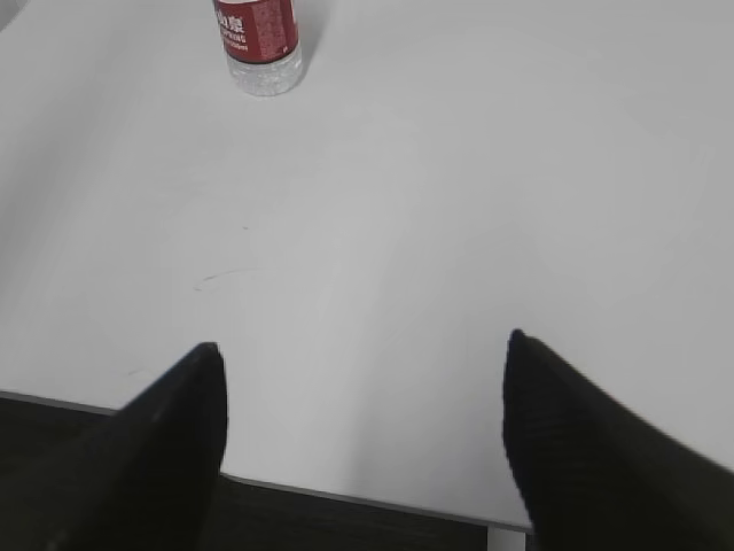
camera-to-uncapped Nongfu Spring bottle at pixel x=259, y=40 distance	42.7 cm.
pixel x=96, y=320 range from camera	36.4 cm.
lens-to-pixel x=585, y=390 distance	9.2 cm.
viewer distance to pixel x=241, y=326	35.9 cm.
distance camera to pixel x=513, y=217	40.2 cm.
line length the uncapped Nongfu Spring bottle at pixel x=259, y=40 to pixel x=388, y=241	18.3 cm.
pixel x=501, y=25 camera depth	52.1 cm.
